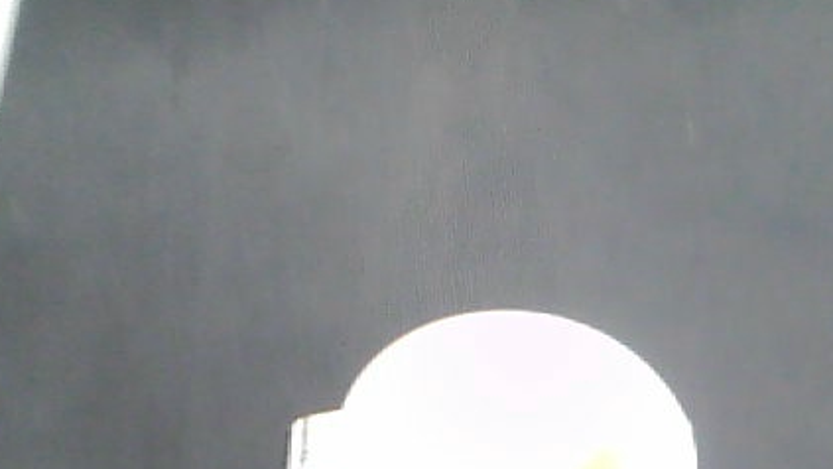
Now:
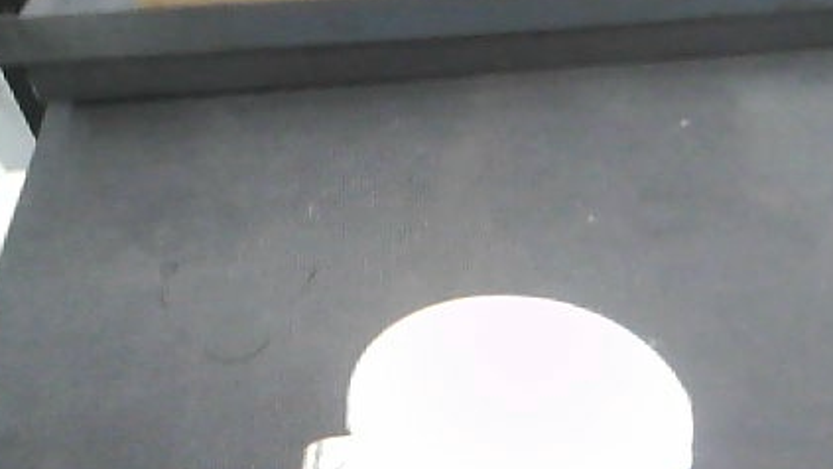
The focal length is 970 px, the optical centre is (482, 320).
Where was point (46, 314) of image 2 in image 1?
[58, 117]
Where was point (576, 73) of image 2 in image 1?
out of view
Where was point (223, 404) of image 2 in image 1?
[247, 206]
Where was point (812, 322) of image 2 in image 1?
out of view
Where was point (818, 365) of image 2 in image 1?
out of view
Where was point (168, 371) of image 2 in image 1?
[188, 173]
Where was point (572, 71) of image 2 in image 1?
out of view
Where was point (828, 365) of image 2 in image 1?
out of view
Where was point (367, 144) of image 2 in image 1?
out of view
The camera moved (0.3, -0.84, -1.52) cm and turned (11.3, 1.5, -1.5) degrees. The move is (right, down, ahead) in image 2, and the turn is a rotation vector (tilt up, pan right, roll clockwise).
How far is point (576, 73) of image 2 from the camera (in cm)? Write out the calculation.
Same point in image 1: out of view, so can't triangulate
Depth by eye ≈ 77.9 cm
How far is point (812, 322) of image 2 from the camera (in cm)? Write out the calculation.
Same point in image 1: out of view, so can't triangulate
Depth by eye ≈ 61.3 cm
